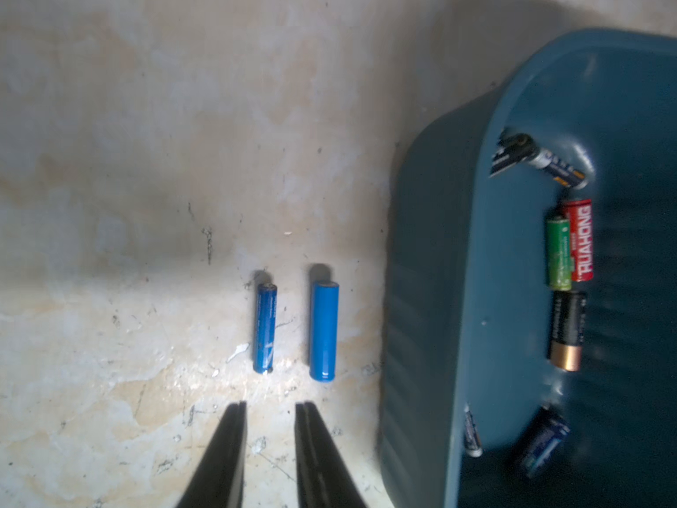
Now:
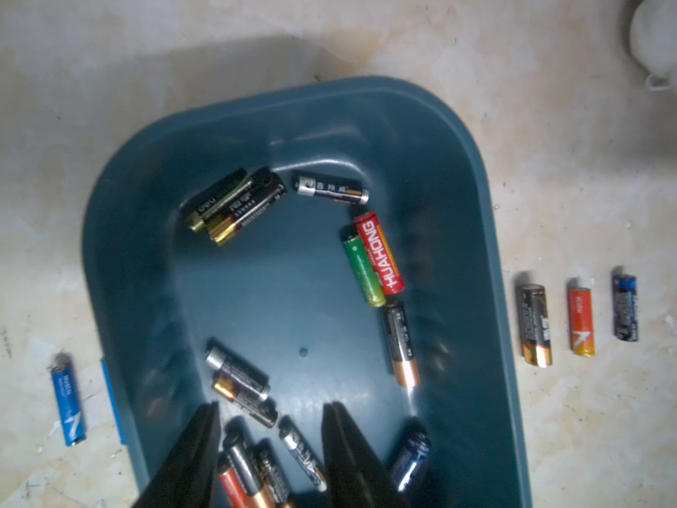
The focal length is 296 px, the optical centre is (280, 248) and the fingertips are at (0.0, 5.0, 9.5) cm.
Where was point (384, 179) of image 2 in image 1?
[607, 169]
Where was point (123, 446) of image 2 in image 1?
[310, 381]
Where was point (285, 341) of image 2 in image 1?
[473, 305]
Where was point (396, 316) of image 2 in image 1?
[580, 302]
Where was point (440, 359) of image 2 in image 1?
[602, 350]
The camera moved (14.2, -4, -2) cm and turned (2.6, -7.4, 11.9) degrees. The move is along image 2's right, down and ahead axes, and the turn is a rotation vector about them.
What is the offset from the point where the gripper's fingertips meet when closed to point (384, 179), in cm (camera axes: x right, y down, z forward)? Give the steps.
In image 1: (607, 169)
Lens distortion: small
Without the rotation = (607, 169) rotated by (-2.6, 7.4, -11.9) degrees = (671, 92)
Shift in x = 671 − 384 = 287 px
Pixels from centre = 671 − 280 = 391 px
Depth = (focal length × move right − pixels from centre × move ahead) ÷ shift = (296 × 14.2 − 391 × (-2)) ÷ 287 = (4203.2 − (-782)) ÷ 287 = 4985.2 ÷ 287 = 17.4 cm
Right of the camera ≈ 6.1 cm
Down from the camera ≈ -3.8 cm
From the fingertips = (right, down, depth) − fingertips = (6.1, -3.8, 17.4) − (0.0, 5.0, 9.5) = (6.1, -8.8, 7.9) cm
If I closed now, would that point be between the fingertips? no
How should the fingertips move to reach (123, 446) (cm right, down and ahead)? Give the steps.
In image 1: (310, 381)
Lens distortion: small
Without the rotation = (310, 381) rotated by (-2.6, 7.4, -11.9) degrees = (380, 388)
Shift in x = 380 − 123 = 257 px
Pixels from centre = 380 − 280 = 100 px
Depth = (focal length × move right − pixels from centre × move ahead) ÷ shift = (296 × 14.2 − 100 × (-2)) ÷ 257 = (4203.2 − (-200)) ÷ 257 = 4403.2 ÷ 257 = 17.1 cm
Right of the camera ≈ -9.1 cm
Down from the camera ≈ 10.7 cm
From the fingertips = (right, down, depth) − fingertips = (-9.1, 10.7, 17.1) − (0.0, 5.0, 9.5) = (-9.1, 5.7, 7.6) cm
If I closed now, would that point be between the fingertips? no
